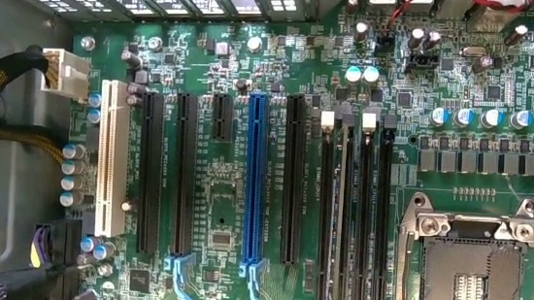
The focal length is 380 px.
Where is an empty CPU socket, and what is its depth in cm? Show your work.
Position in the image: (471, 283)
Edge pixels: (424, 292), (519, 296)
Apparent size = √((519 − 424)² + (296 − 292)²) = 95 px
True size ≈ 4.8 cm
Distance = focal length × true size / apparent size = 380 × 4.8 / 95 = 19.2 cm
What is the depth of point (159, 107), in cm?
21.5
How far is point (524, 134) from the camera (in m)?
0.198
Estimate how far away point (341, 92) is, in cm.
20.9
